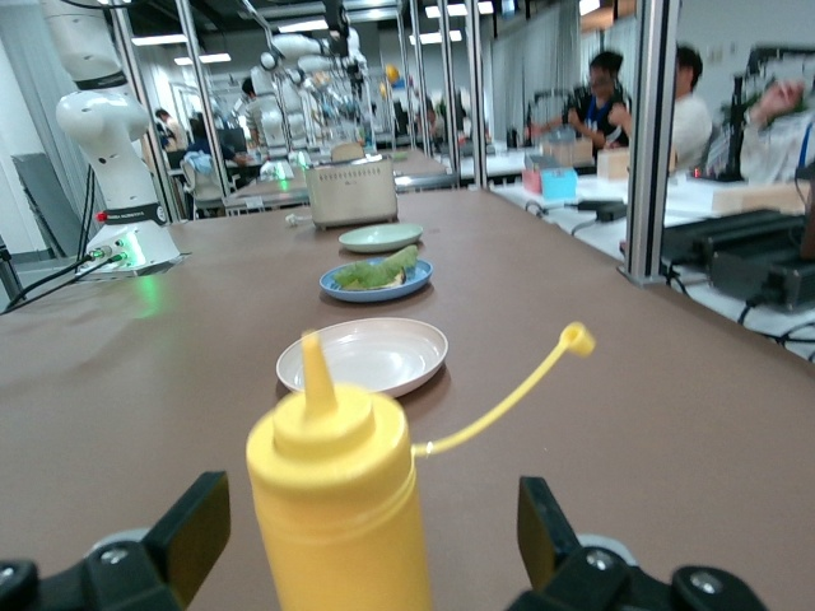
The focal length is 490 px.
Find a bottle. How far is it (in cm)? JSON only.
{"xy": [329, 458], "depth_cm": 16.3}
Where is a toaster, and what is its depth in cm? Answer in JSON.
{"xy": [349, 191], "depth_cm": 138.5}
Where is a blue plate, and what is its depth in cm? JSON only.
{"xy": [420, 274], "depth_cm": 87.2}
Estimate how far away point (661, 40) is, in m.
0.653
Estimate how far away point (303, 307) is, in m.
0.803
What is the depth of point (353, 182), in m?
1.378
